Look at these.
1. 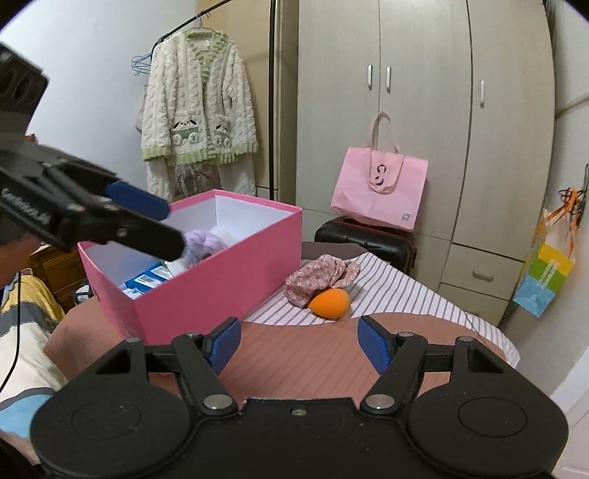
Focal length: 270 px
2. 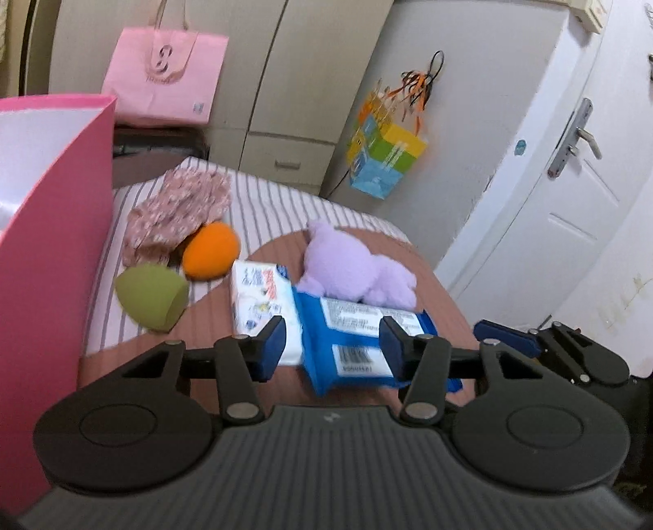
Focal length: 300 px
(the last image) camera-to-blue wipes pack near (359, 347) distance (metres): 0.192
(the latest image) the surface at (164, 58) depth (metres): 0.573
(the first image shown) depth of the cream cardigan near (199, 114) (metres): 1.005
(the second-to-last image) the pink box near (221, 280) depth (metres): 0.297
